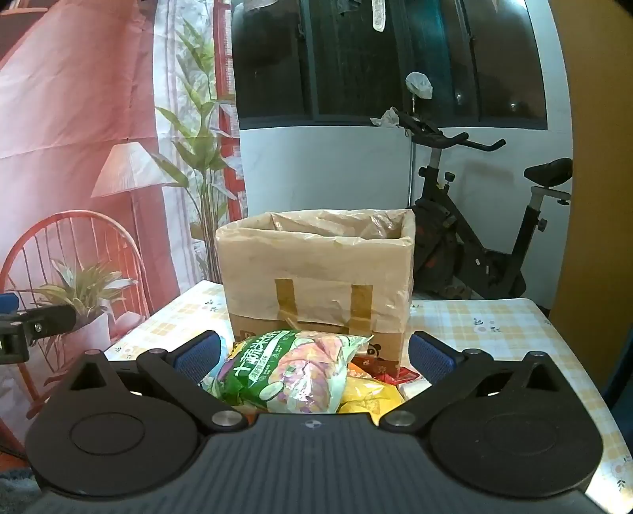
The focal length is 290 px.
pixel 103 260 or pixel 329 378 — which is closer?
pixel 329 378

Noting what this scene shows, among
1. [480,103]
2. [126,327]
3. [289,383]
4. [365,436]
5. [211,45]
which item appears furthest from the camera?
[480,103]

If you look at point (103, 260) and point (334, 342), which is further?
point (103, 260)

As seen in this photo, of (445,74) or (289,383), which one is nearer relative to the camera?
(289,383)

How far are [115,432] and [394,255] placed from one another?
338mm

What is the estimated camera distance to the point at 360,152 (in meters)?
1.555

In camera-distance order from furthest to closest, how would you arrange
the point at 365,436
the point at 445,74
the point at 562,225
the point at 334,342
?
1. the point at 445,74
2. the point at 562,225
3. the point at 334,342
4. the point at 365,436

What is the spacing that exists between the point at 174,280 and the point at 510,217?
147.2cm

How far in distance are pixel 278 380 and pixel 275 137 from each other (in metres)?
1.265

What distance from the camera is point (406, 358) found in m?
0.450

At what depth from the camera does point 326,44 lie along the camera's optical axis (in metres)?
1.414

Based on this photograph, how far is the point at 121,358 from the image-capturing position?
0.469 meters

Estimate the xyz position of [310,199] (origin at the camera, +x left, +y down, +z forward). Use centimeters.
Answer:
(1.4, -30.8, 147.8)

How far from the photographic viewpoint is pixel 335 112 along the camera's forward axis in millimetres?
1544

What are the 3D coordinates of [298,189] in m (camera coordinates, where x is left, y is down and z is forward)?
(0.077, -0.353, 1.431)

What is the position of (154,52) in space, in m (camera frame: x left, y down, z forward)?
(0.427, -0.557, 0.556)

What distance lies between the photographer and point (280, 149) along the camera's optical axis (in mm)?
1335

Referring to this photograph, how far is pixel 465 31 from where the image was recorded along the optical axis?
3.802 ft

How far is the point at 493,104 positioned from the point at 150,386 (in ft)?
5.830

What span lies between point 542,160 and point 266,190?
1320mm

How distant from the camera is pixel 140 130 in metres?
0.585

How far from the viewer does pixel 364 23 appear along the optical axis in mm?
1474

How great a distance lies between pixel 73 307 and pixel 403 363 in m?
0.652
